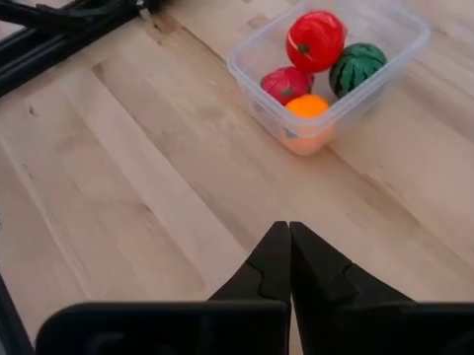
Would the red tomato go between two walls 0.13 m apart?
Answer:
yep
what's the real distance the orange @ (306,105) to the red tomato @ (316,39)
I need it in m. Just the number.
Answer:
0.063
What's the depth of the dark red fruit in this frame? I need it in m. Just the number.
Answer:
0.326
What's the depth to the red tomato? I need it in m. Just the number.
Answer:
0.304
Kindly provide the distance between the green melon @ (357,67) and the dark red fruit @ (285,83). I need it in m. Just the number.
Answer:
0.072
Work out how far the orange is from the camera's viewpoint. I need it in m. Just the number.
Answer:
0.307
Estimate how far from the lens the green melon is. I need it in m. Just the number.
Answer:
0.314
